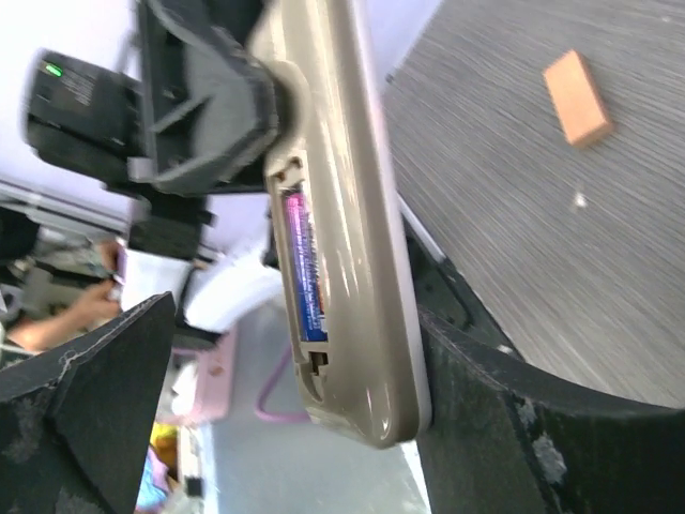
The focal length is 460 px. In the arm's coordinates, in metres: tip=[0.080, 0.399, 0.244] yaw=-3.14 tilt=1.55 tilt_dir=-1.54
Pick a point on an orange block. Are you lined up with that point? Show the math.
Orange block: at (581, 112)
Where the gripper would land if it went straight down: (648, 429)
Error right in the picture ≈ 0.055 m, after correcting for the viewing angle (in raw pixels, the point is left of the landing spot)
Error up in the picture ≈ 0.198 m
Picture right, in the arm's axes = (cos(yaw), sin(yaw)) = (cos(-3.14), sin(-3.14)) = (-1.000, -0.002)
Picture up, in the arm's axes = (-sin(yaw), cos(yaw)) = (0.002, -1.000)
Move = error right × picture right + error up × picture up = 0.055 × (-1.000, -0.002) + 0.198 × (0.002, -1.000) = (-0.055, -0.198) m
Target = tip + move = (0.080, 0.399) + (-0.055, -0.198) = (0.025, 0.201) m
Length of the move = √((-0.055)² + (-0.198)²) = 0.205 m
Lined up (within 0.02 m)? 0.205 ≥ 0.02, so no
